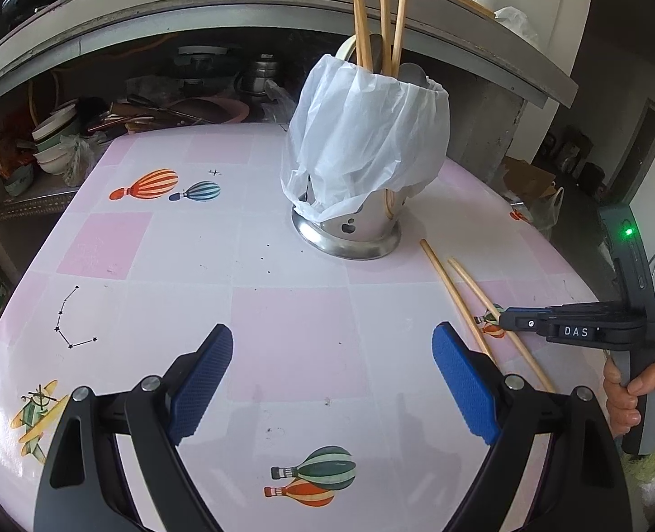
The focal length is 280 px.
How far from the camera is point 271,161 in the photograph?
13.97 inches

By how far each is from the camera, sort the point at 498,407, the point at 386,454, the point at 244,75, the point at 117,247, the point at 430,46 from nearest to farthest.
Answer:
1. the point at 498,407
2. the point at 386,454
3. the point at 117,247
4. the point at 430,46
5. the point at 244,75

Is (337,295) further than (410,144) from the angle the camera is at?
Yes

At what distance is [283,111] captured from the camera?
55.5 cm

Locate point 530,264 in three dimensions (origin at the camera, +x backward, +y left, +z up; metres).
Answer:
(-0.312, -0.282, -0.002)

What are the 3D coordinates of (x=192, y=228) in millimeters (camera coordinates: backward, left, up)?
(-254, 135, 37)

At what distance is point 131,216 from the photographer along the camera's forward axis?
0.248 m

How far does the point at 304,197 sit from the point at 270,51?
684 millimetres

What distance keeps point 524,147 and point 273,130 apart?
4.538 feet

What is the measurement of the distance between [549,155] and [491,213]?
4276 mm

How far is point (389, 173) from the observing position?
18.1cm

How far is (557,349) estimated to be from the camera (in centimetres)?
22.2

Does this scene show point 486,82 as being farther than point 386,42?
Yes

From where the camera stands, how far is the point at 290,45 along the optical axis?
60.8 centimetres

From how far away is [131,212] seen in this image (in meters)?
0.253

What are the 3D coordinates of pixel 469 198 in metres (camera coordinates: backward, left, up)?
(-0.394, -0.227, 0.106)

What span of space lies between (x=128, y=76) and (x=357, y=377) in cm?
94.6

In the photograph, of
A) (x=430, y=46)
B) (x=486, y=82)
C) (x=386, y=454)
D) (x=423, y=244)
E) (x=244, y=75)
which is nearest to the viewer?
(x=386, y=454)

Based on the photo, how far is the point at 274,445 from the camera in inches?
5.58

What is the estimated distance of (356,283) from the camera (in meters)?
0.244

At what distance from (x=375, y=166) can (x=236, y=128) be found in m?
0.327

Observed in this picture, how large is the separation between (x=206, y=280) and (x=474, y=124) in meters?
0.565

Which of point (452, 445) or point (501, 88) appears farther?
point (501, 88)
